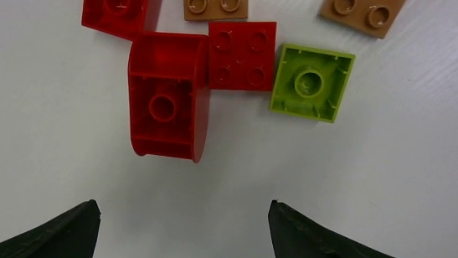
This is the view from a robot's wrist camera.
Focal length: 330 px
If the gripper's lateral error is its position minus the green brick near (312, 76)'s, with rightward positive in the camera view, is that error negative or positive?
negative
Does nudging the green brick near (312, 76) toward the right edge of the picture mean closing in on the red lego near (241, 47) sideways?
no
